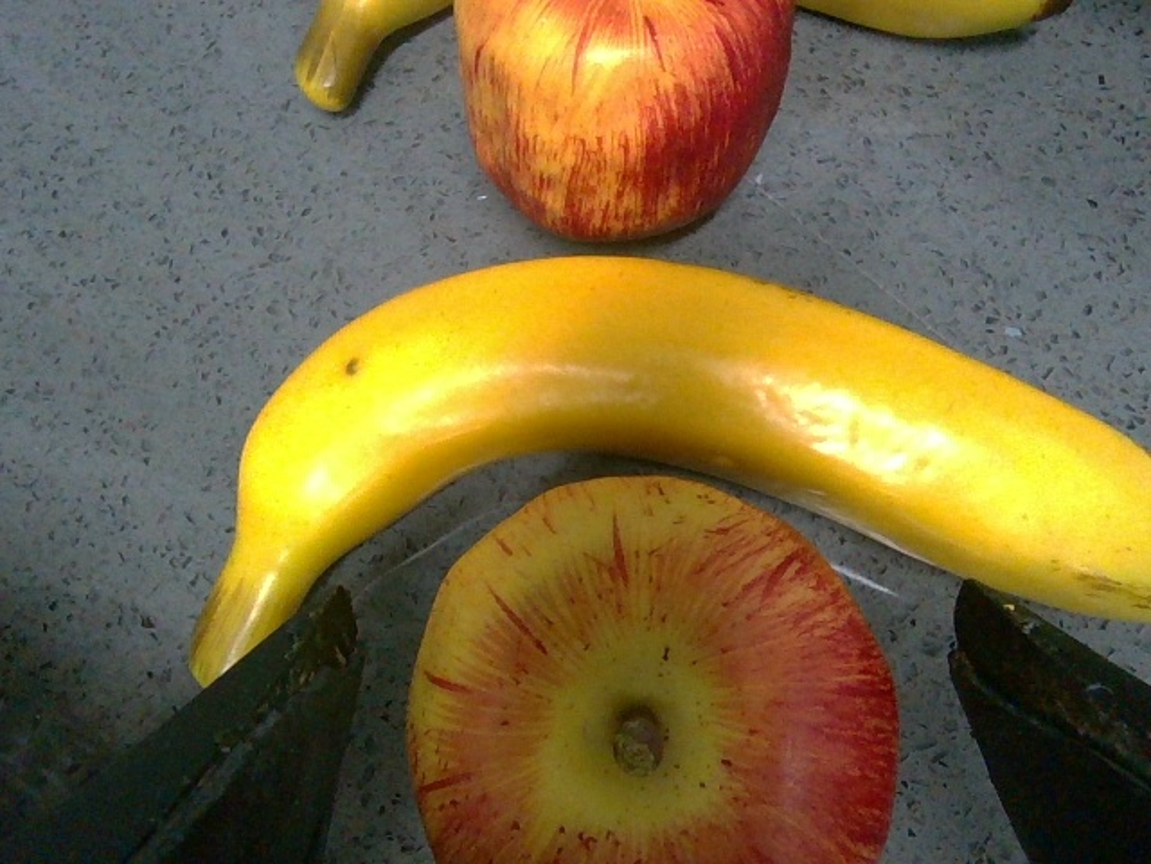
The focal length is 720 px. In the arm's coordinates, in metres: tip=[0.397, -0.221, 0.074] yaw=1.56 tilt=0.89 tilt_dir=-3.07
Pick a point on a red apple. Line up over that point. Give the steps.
Red apple: pixel (655, 693)
Going straight down, the gripper lands at: (637, 594)
Offset right in the picture: about 0.002 m
Offset up in the picture: about -0.013 m
Picture right, in the arm's axes = (cos(yaw), sin(yaw)) = (cos(1.56), sin(1.56)) = (0.011, 1.000)
Picture up, in the arm's axes = (-sin(yaw), cos(yaw)) = (-1.000, 0.011)
Move = offset right * picture right + offset up * picture up = 0.002 * (0.011, 1.000) + (-0.013) * (-1.000, 0.011) = (0.013, 0.002) m
Goal = tip + move = (0.397, -0.221) + (0.013, 0.002) = (0.410, -0.219) m
Distance to move = sqrt(0.013^2 + 0.002^2) = 0.013 m
Lined up before the move (within 0.02 m)? 0.013 < 0.02, so yes
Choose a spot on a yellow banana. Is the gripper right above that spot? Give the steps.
Yellow banana: pixel (684, 387)
Going straight down, the gripper lands at: (637, 594)
Offset right in the picture: about 0.009 m
Offset up in the picture: about 0.040 m
Picture right, in the arm's axes = (cos(yaw), sin(yaw)) = (cos(1.56), sin(1.56)) = (0.011, 1.000)
Picture up, in the arm's axes = (-sin(yaw), cos(yaw)) = (-1.000, 0.011)
Move = offset right * picture right + offset up * picture up = 0.009 * (0.011, 1.000) + 0.040 * (-1.000, 0.011) = (-0.040, 0.009) m
Goal = tip + move = (0.397, -0.221) + (-0.040, 0.009) = (0.357, -0.212) m
Distance to move = sqrt((-0.040)^2 + 0.009^2) = 0.041 m
Lined up (within 0.02 m)? 0.041 >= 0.02, so no
